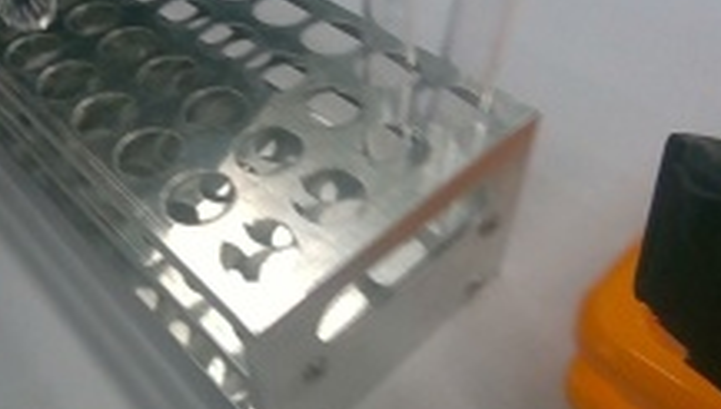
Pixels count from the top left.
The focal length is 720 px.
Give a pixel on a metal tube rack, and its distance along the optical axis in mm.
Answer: (224, 217), 177mm
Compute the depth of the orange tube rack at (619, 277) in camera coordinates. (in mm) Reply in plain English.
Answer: I can't tell, because I don't see any orange tube rack.
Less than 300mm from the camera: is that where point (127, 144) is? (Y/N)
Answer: Y
